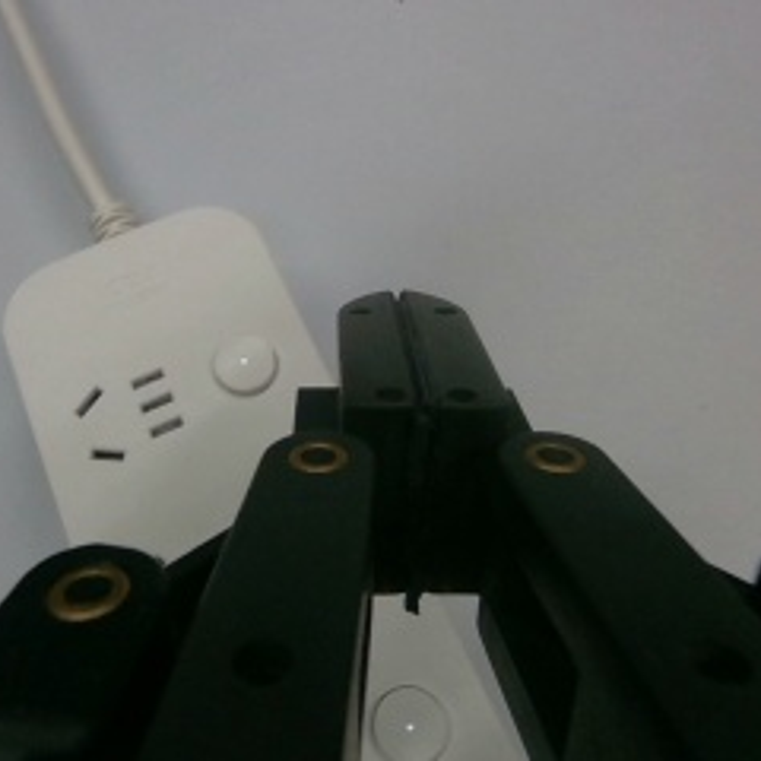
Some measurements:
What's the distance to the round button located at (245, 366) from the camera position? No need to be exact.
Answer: 16 centimetres
